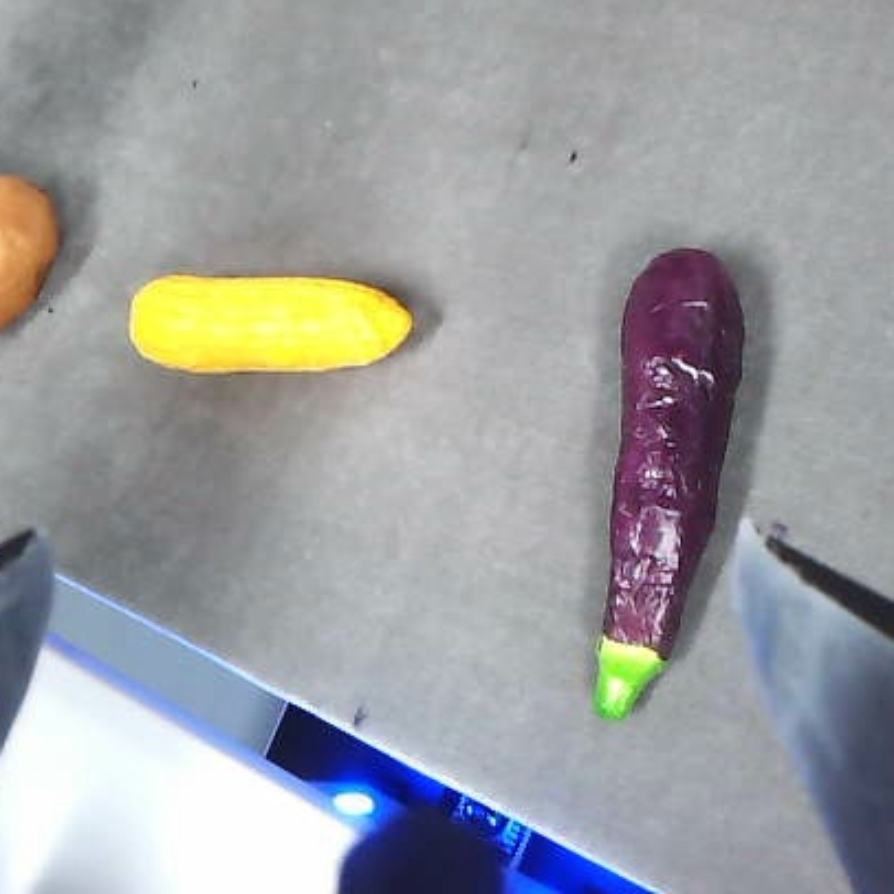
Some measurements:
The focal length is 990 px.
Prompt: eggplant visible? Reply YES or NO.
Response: YES.

